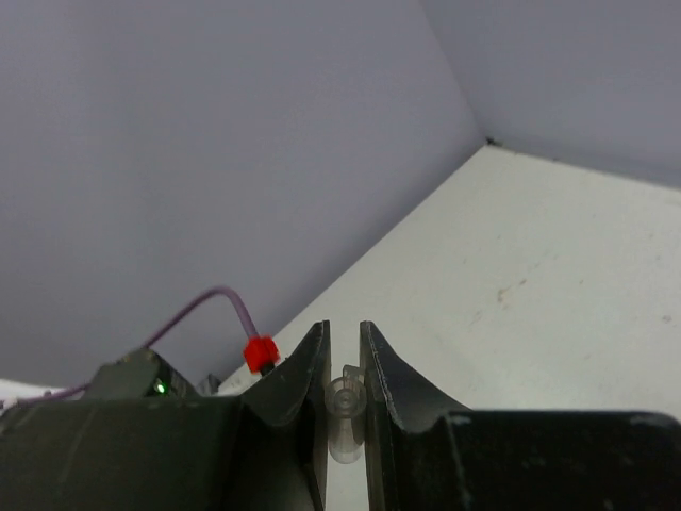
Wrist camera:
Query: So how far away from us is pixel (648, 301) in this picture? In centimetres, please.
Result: 43.8 centimetres
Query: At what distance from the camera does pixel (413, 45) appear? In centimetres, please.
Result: 72.3 centimetres
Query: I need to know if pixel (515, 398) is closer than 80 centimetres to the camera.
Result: yes
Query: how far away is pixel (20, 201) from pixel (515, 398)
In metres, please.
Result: 0.710 metres
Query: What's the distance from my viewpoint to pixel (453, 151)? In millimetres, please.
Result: 839 millimetres
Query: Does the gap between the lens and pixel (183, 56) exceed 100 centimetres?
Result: no
